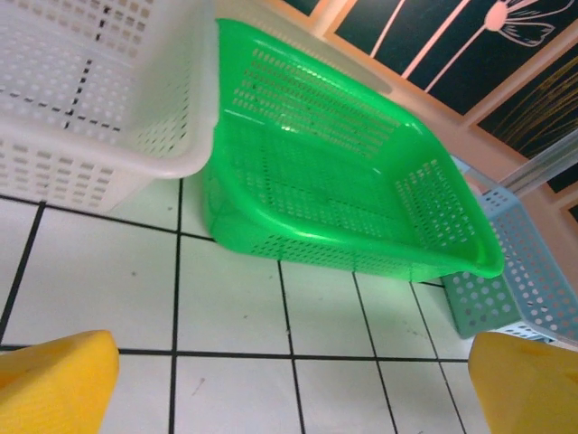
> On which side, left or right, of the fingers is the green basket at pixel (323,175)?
Confirmed: right.
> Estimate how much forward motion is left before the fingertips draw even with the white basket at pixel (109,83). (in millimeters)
Close to 296 mm.
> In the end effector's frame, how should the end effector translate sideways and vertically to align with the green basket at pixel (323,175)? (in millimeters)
The gripper should go 44 mm right and 86 mm down.
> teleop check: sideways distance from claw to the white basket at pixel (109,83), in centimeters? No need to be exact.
I'd say 18 cm left.
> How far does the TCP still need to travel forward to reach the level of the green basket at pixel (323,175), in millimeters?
The green basket at pixel (323,175): 379 mm.
